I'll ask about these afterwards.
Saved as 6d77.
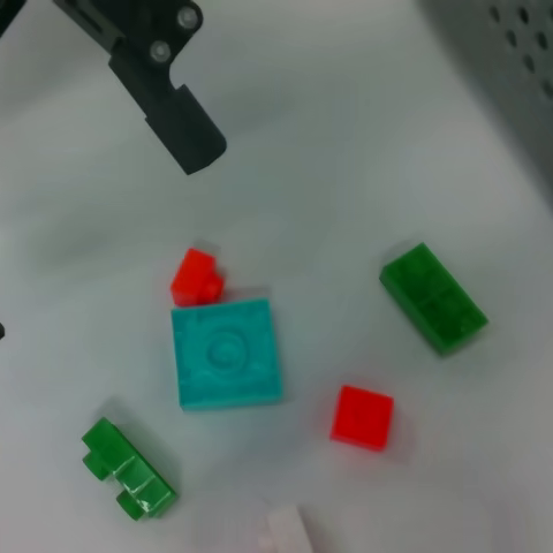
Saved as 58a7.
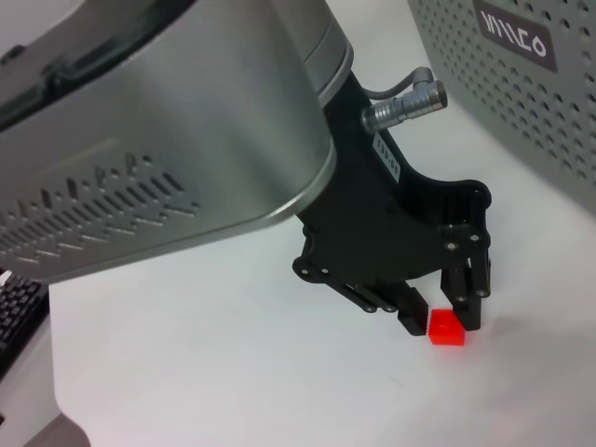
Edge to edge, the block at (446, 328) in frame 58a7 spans 1.6 cm.
